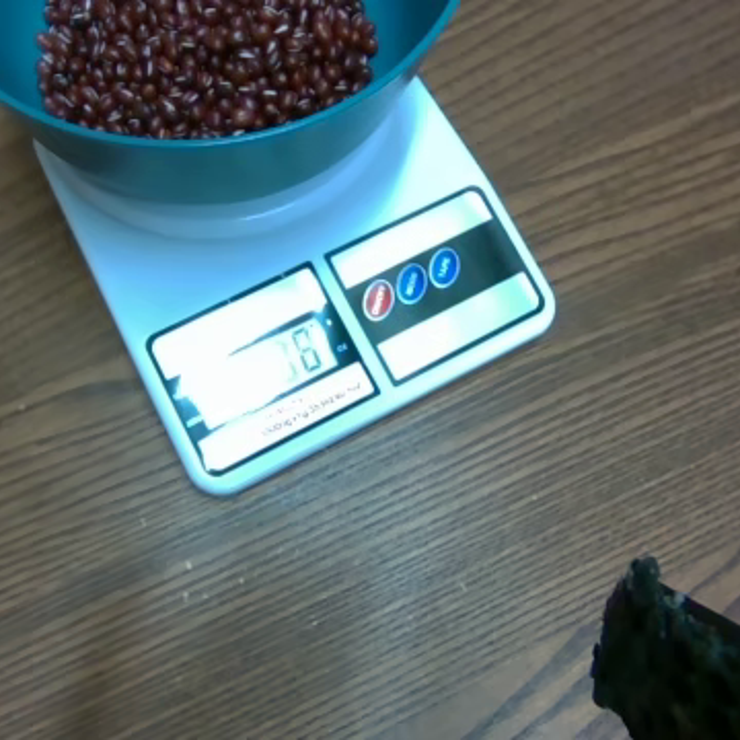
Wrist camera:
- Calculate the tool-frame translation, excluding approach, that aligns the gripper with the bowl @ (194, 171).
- To center the bowl @ (194, 171) on the tool axis, the gripper moves 2.8 cm to the left and 4.0 cm up.
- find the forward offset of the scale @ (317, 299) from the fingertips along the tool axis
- Around 16.3 cm forward.
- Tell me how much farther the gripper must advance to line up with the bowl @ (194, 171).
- 12.1 cm forward.
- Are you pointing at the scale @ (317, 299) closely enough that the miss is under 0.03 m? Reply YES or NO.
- YES.
